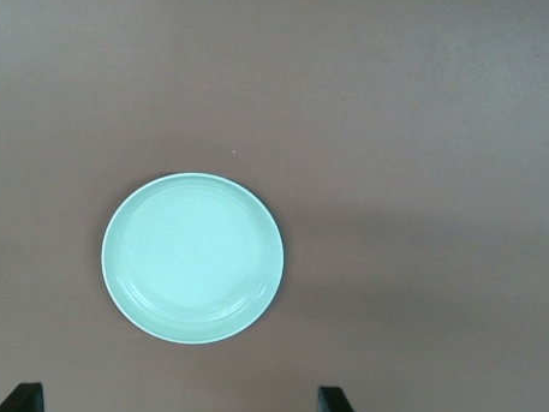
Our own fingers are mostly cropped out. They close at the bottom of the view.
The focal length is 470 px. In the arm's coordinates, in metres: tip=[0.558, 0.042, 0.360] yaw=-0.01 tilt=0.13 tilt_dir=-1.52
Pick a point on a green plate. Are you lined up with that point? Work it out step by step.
Green plate: pixel (191, 258)
Where the gripper would land: (199, 202)
Error right in the image ≈ -0.010 m
Error up in the image ≈ -0.066 m
Image right, in the arm's axes = (cos(yaw), sin(yaw)) = (cos(-0.01), sin(-0.01)) = (1.000, -0.010)
Image up, in the arm's axes = (-sin(yaw), cos(yaw)) = (0.010, 1.000)
Move = error right × image right + error up × image up = -0.010 × (1.000, -0.010) + (-0.066) × (0.010, 1.000) = (-0.011, -0.066) m
New position = tip + move = (0.558, 0.042) + (-0.011, -0.066) = (0.547, -0.024) m
Distance to move = √((-0.011)² + (-0.066)²) = 0.067 m
Lined up (within 0.02 m)? 0.067 ≥ 0.02, so no
